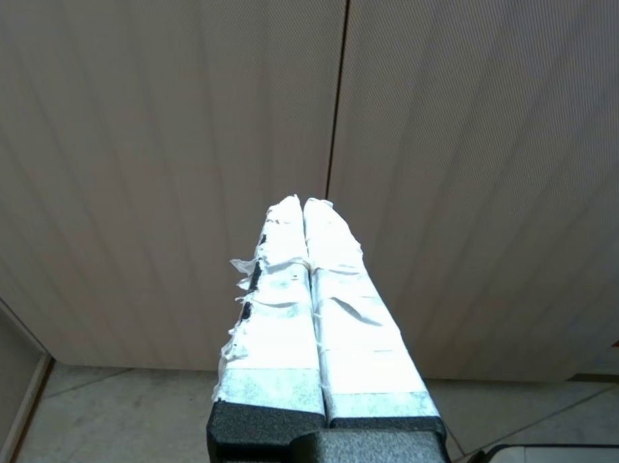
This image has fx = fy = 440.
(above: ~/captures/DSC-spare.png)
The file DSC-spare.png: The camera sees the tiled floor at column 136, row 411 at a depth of 713 mm.
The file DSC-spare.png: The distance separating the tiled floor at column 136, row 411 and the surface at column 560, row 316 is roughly 649 mm.
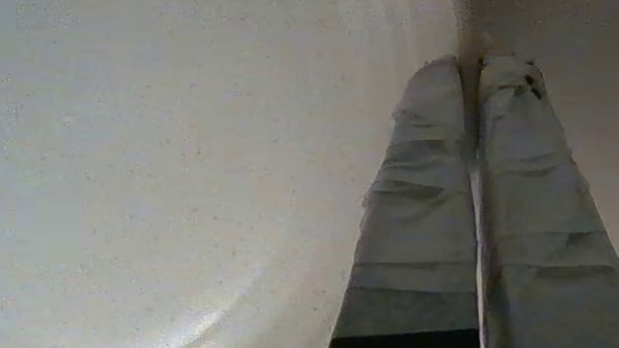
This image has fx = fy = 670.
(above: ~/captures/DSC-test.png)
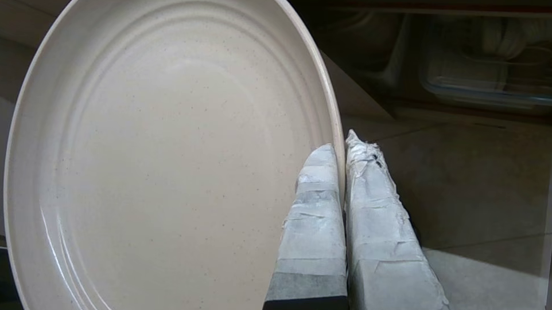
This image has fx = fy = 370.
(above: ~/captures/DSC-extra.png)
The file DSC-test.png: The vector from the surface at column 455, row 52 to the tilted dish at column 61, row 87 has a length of 104 mm.
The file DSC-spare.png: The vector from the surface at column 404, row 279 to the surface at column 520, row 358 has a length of 291 mm.
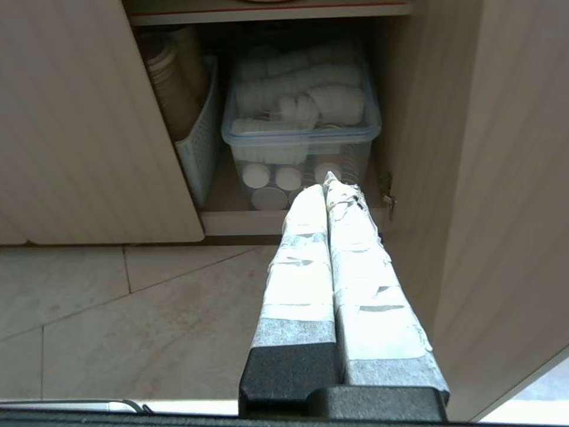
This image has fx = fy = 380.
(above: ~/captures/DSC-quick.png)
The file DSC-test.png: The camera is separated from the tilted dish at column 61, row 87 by 182 mm.
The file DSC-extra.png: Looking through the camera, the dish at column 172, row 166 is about 188 mm away.
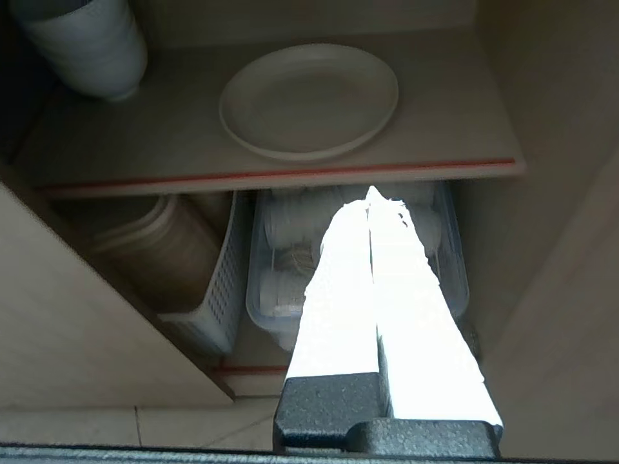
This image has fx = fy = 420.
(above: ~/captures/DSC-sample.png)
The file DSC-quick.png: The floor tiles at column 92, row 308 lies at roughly 839 mm from the camera.
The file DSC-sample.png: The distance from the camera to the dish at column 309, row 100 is 496 mm.
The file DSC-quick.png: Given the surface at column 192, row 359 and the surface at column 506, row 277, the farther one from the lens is the surface at column 192, row 359.
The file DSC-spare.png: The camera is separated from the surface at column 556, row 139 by 374 mm.
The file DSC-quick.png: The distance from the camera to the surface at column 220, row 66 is 964 mm.
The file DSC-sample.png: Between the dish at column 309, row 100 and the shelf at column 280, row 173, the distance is 119 mm.
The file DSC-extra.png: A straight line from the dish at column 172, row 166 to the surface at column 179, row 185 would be 11 mm long.
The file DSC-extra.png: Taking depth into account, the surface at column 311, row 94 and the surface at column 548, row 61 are 746 mm apart.
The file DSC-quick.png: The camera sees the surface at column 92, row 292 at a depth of 866 mm.
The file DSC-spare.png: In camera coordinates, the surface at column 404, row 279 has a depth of 517 mm.
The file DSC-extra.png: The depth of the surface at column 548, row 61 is 668 mm.
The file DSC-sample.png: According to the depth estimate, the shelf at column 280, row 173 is 433 mm from the camera.
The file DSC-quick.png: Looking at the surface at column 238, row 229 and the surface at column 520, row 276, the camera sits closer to the surface at column 520, row 276.
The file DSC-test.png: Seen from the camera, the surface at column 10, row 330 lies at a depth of 190 mm.
